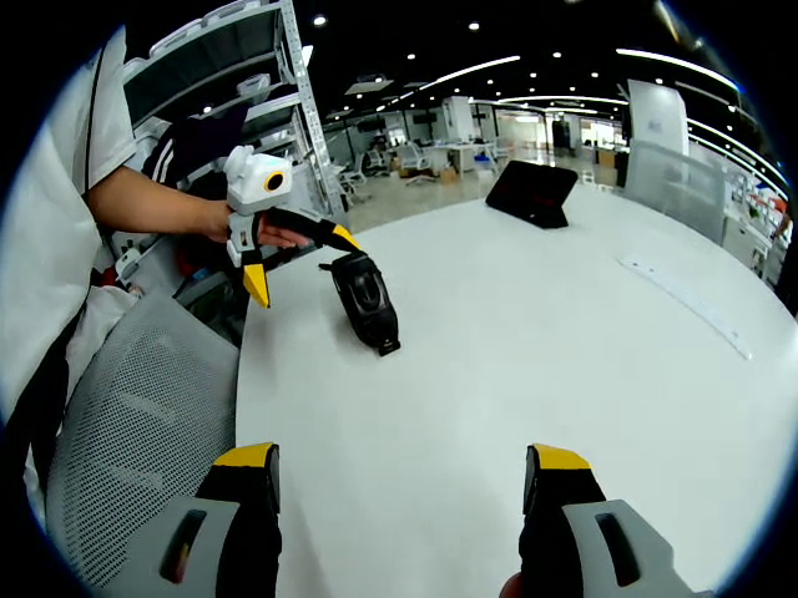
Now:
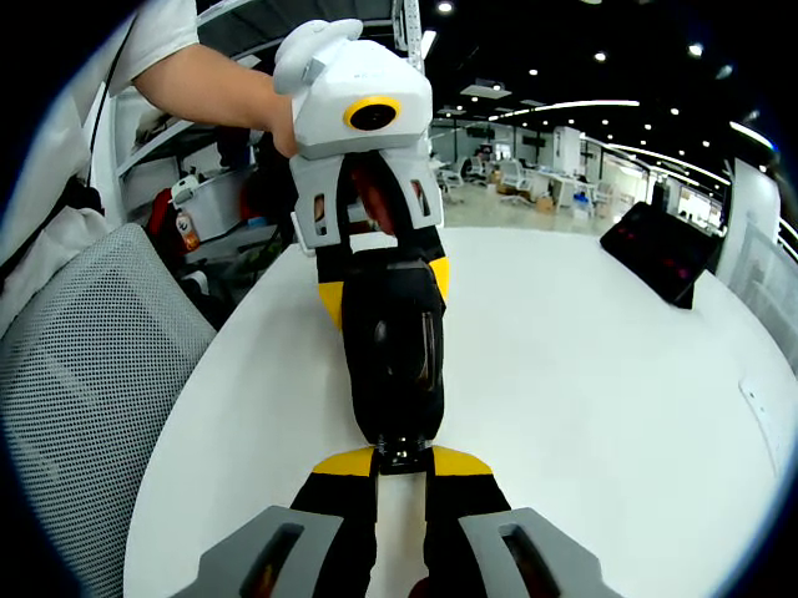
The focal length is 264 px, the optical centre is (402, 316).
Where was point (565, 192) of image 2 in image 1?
[465, 158]
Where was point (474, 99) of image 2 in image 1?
[359, 96]
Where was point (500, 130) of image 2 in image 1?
[390, 117]
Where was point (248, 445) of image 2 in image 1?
[304, 385]
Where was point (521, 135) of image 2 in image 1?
[411, 116]
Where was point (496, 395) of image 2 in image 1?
[427, 310]
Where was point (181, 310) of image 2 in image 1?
[210, 340]
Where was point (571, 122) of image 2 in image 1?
[457, 91]
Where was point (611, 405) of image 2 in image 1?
[497, 295]
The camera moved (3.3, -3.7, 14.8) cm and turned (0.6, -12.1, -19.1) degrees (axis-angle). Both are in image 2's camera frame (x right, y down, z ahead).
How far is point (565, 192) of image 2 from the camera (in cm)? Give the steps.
In image 1: (465, 158)
Lens distortion: too large to triangulate
Depth: about 328.8 cm
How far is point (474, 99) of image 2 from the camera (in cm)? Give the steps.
In image 1: (359, 96)
Lens distortion: too large to triangulate
Depth: about 401.6 cm
